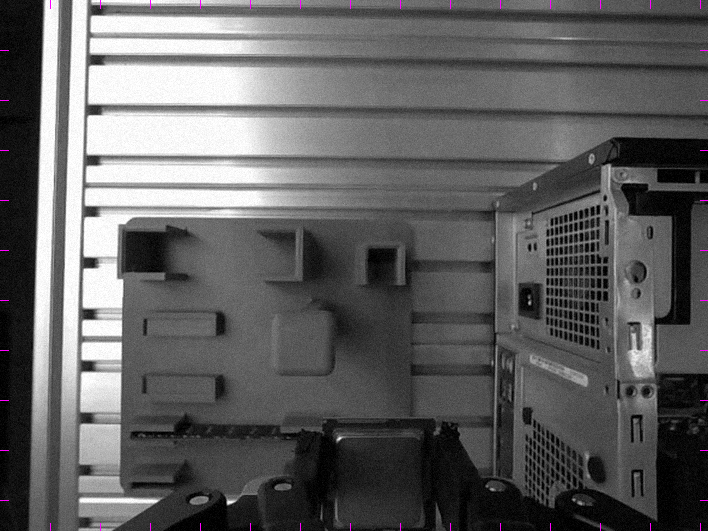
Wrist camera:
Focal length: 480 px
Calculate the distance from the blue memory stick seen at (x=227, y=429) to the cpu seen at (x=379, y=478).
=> About 22.6 cm, straight-line.
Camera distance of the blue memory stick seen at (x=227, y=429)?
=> The depth is 34.5 cm.
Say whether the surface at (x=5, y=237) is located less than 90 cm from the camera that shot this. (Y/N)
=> N.
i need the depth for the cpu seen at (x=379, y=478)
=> That's 14.9 cm.
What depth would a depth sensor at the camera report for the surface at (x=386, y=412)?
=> About 35.8 cm from the camera.
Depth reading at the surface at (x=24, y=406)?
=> Its depth is about 118.1 cm.
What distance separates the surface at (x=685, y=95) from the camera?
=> Close to 37.4 cm.
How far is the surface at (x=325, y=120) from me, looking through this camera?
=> Maybe 36.9 cm.
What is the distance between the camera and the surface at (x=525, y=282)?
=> Depth: 33.6 cm.
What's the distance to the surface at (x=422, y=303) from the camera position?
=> 36.6 cm from the camera.
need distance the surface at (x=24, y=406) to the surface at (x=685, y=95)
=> Looks like 144.8 cm.
